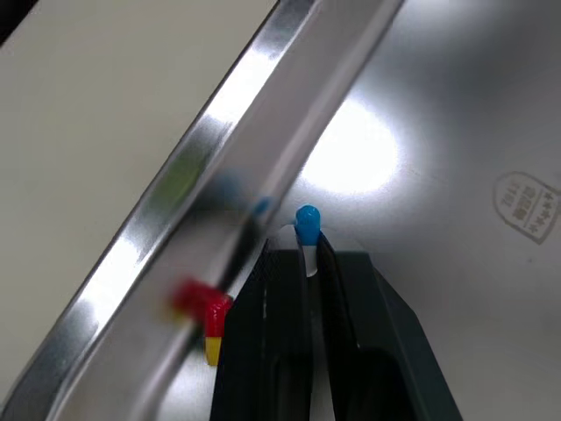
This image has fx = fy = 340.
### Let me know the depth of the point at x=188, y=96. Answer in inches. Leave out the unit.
4.6

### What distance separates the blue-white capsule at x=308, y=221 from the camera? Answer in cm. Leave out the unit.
10.1

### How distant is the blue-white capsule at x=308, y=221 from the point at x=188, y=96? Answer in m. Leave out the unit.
0.060

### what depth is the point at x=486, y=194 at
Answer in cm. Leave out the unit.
11.4

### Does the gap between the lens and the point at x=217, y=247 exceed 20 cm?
No.

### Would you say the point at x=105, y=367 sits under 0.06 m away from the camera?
No.

